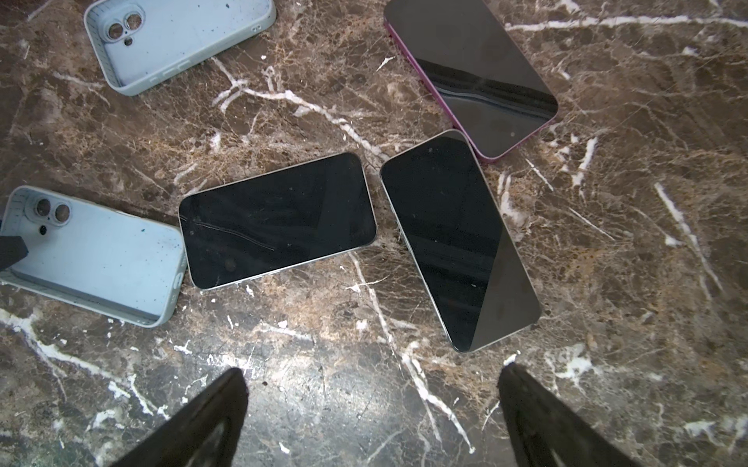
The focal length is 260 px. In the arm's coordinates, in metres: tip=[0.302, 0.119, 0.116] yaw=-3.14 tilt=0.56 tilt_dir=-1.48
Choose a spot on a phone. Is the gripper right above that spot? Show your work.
Phone: pixel (476, 72)
Going straight down, the gripper lands at: (379, 316)
Gap right in the picture ≈ 0.075 m
Gap up in the picture ≈ 0.174 m
Picture right, in the arm's axes = (cos(yaw), sin(yaw)) = (cos(-3.14), sin(-3.14)) = (-1.000, -0.002)
Picture up, in the arm's axes = (-sin(yaw), cos(yaw)) = (0.002, -1.000)
Move = gap right × picture right + gap up × picture up = 0.075 × (-1.000, -0.002) + 0.174 × (0.002, -1.000) = (-0.075, -0.174) m
Goal = tip + move = (0.302, 0.119) + (-0.075, -0.174) = (0.227, -0.055) m
Distance to move = √((-0.075)² + (-0.174)²) = 0.189 m
Lined up (within 0.02 m)? 0.189 ≥ 0.02, so no
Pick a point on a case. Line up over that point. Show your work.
Case: pixel (105, 260)
Going straight down, the gripper lands at: (379, 316)
Gap right in the picture ≈ -0.222 m
Gap up in the picture ≈ 0.041 m
Picture right, in the arm's axes = (cos(yaw), sin(yaw)) = (cos(-3.14), sin(-3.14)) = (-1.000, -0.002)
Picture up, in the arm's axes = (-sin(yaw), cos(yaw)) = (0.002, -1.000)
Move = gap right × picture right + gap up × picture up = -0.222 × (-1.000, -0.002) + 0.041 × (0.002, -1.000) = (0.222, -0.041) m
Goal = tip + move = (0.302, 0.119) + (0.222, -0.041) = (0.524, 0.078) m
Distance to move = √(0.222² + (-0.041)²) = 0.226 m
Lined up to begin with (within 0.02 m)? 0.226 ≥ 0.02, so no
